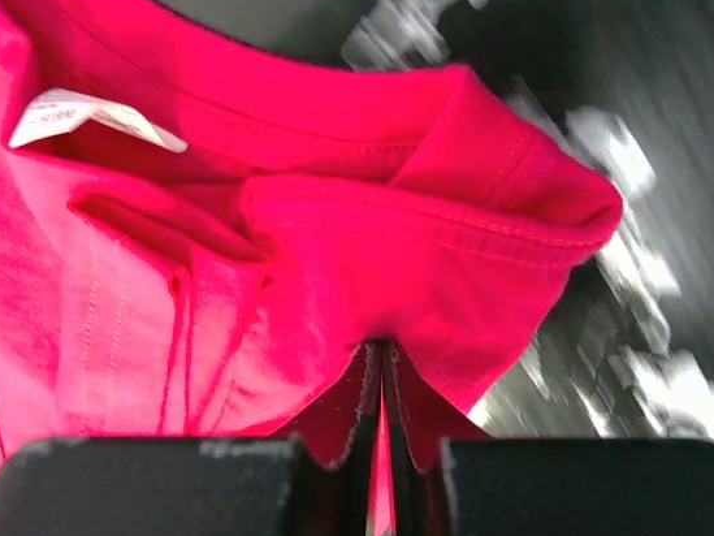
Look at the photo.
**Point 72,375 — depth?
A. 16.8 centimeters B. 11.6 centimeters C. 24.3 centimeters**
A

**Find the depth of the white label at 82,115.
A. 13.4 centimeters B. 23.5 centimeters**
A

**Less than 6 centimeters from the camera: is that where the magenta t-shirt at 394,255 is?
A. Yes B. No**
B

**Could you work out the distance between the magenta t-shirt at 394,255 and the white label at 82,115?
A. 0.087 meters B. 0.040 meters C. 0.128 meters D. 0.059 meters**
A

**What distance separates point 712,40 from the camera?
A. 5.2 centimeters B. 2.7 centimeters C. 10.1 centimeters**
C

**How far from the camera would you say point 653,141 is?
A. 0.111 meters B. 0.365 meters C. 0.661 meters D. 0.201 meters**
A

